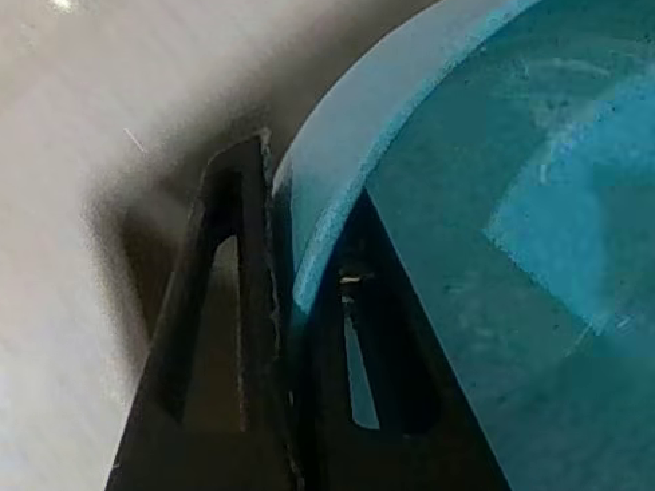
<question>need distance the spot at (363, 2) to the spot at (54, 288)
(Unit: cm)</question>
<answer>14.6 cm.</answer>
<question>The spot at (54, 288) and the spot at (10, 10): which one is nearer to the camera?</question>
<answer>The spot at (54, 288).</answer>
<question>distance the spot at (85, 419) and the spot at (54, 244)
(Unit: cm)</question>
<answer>7.2 cm.</answer>
